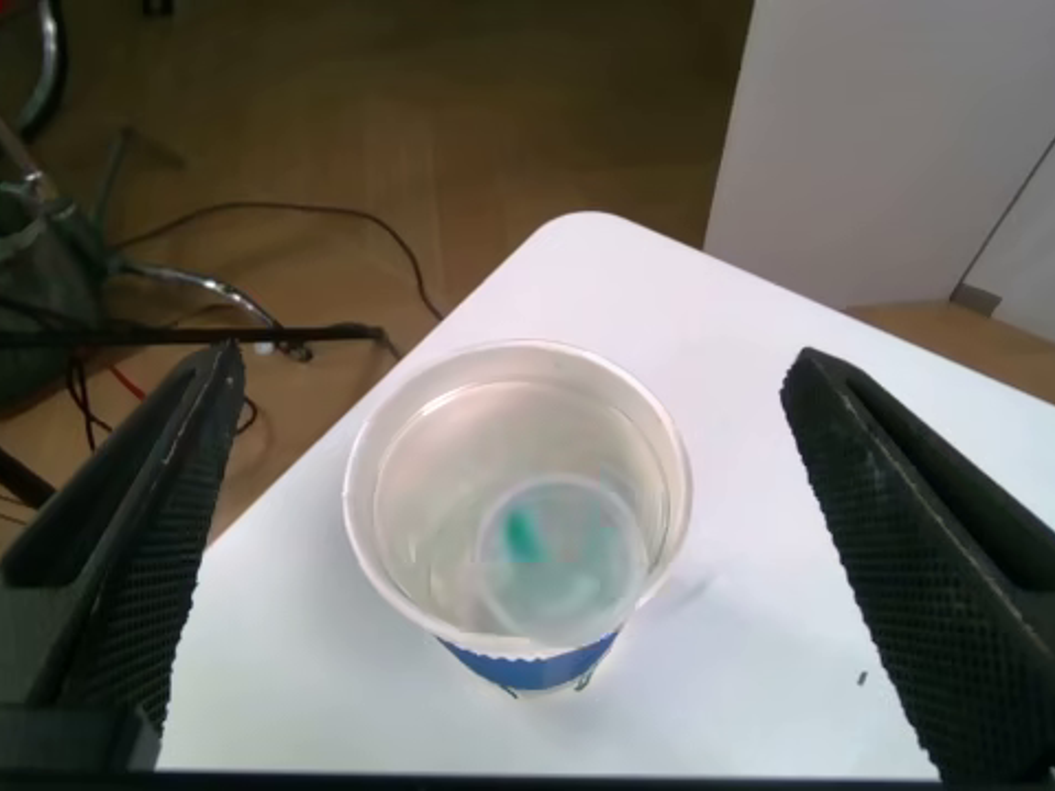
Query: I'd like the distance from the camera to the blue-sleeved paper cup seen at [519, 416]. [centimeters] No need to be exact.
Result: 18
Query: Can I get the width of the blue-sleeved paper cup seen at [519, 416], in centimeters? No need to be exact.
Result: 7
